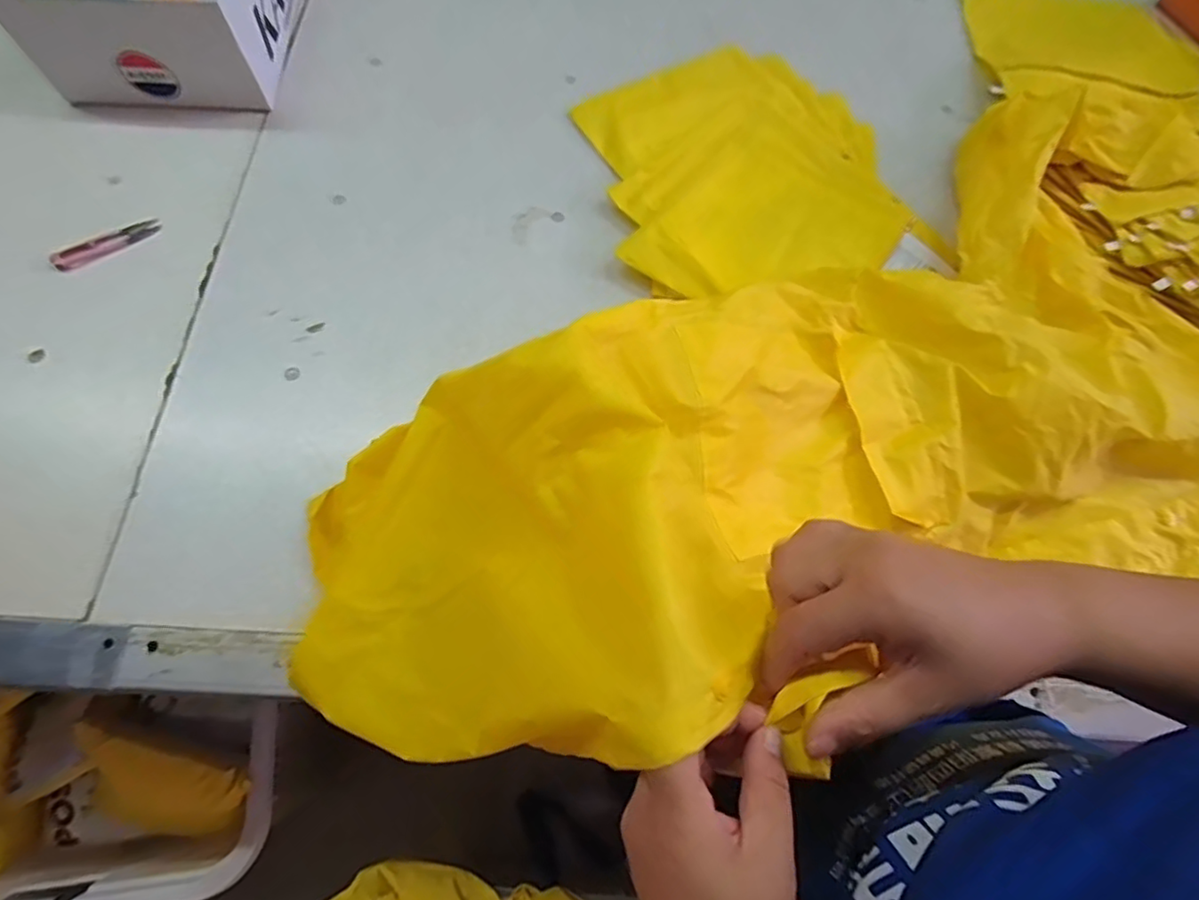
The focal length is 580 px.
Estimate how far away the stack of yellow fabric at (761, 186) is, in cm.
67.6
